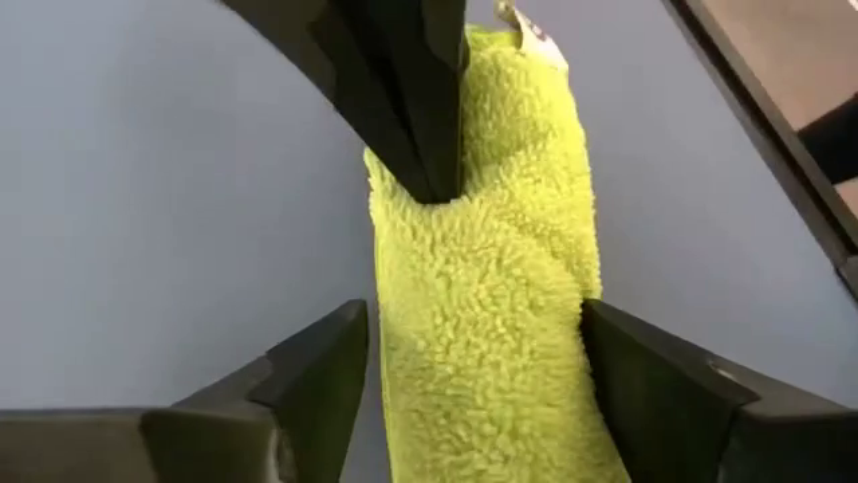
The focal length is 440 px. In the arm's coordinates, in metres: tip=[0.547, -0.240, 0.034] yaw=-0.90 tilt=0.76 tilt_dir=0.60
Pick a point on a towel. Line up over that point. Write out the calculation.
Towel: at (484, 309)
Going straight down, the gripper lands at: (472, 321)
Gap right in the picture ≈ 0.001 m
Gap up in the picture ≈ 0.000 m
Picture right, in the arm's axes = (cos(yaw), sin(yaw)) = (cos(-0.90), sin(-0.90)) = (0.622, -0.783)
Picture up, in the arm's axes = (-sin(yaw), cos(yaw)) = (0.783, 0.622)
Move = gap right · picture right + gap up · picture up = 0.001 · (0.622, -0.783) + 0.000 · (0.783, 0.622) = (0.001, -0.001) m
New position = tip + move = (0.547, -0.240) + (0.001, -0.001) = (0.548, -0.241) m
Distance to move = √(0.001² + (-0.001)²) = 0.001 m
Lined up before moving (within 0.02 m)? 0.001 < 0.02, so yes
